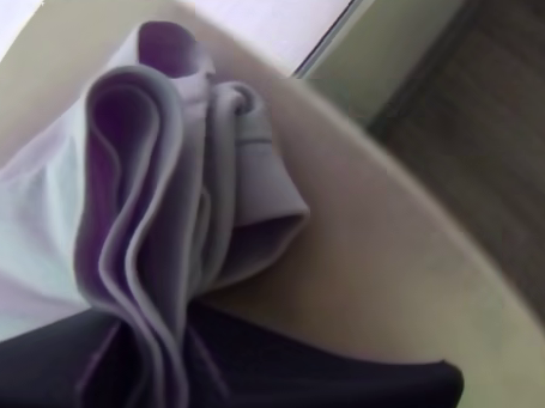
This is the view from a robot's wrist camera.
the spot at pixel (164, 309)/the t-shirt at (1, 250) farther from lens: the t-shirt at (1, 250)
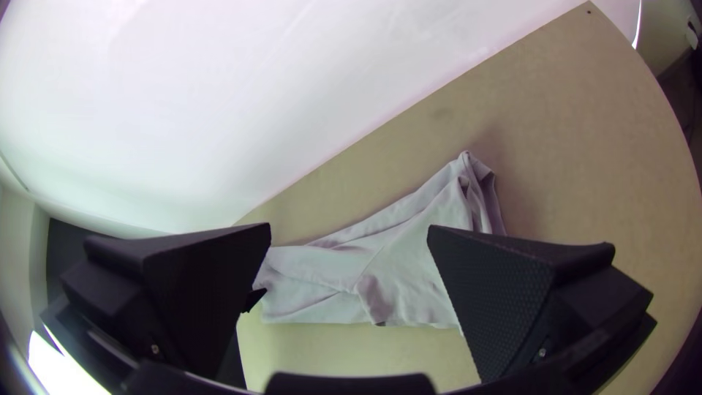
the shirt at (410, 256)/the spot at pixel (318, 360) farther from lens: the spot at pixel (318, 360)
